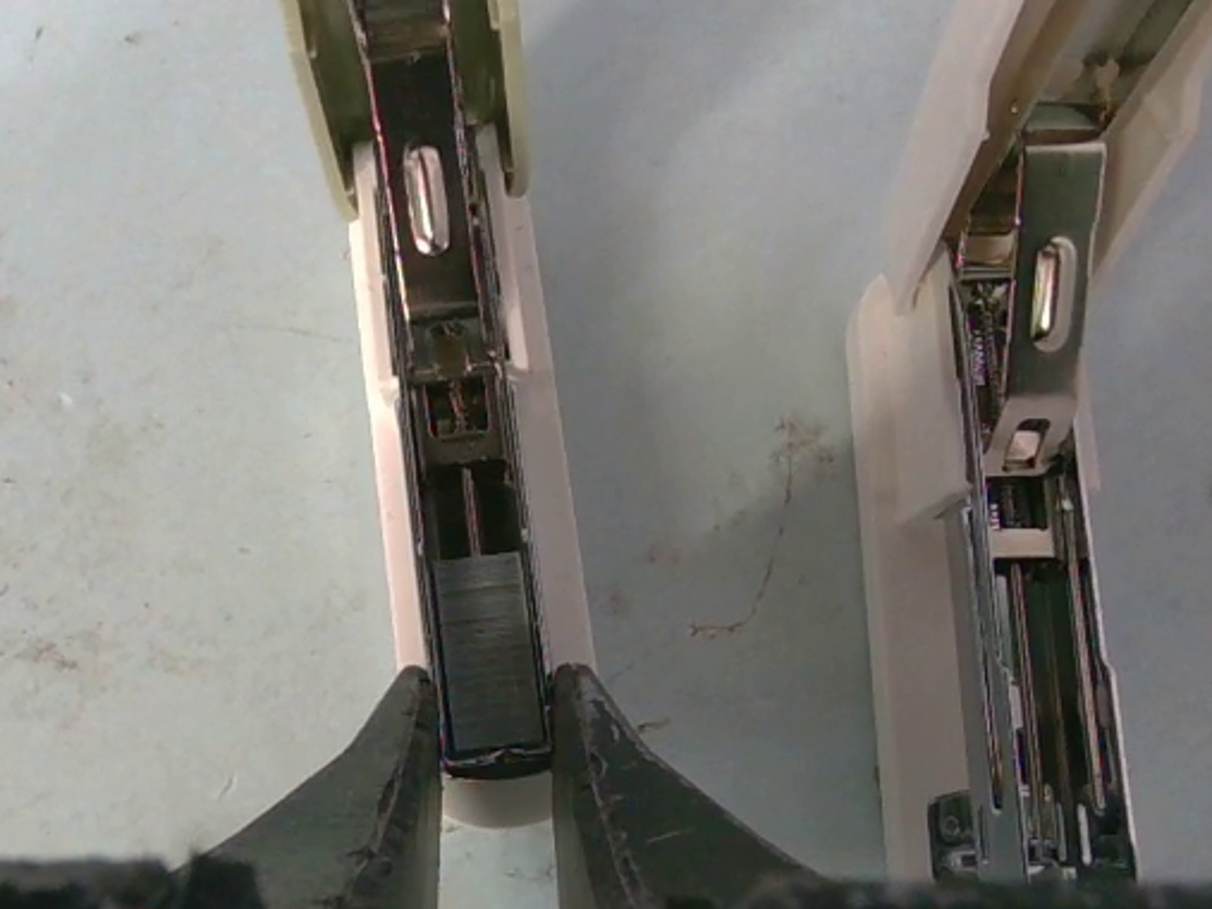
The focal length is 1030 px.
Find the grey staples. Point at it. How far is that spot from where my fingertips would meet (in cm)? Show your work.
Where the fingertips would meet: at (495, 693), depth ≈ 14.9 cm
Grey staples: at (488, 627), depth ≈ 13.8 cm
Ahead = object depth - fingertip depth = 13.8 - 14.9 = -1.1 cm
Right of the fingertips ≈ -0.1 cm
Down from the fingertips ≈ -1.0 cm
Distance = √(ahead² + right² + down²) = √((-1.1)² + (-0.1)² + (-1.0)²) = 1.5 cm
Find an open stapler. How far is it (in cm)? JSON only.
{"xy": [441, 257], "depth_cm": 13.4}
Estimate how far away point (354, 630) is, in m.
0.164
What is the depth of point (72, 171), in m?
0.178
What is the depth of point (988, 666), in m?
0.142
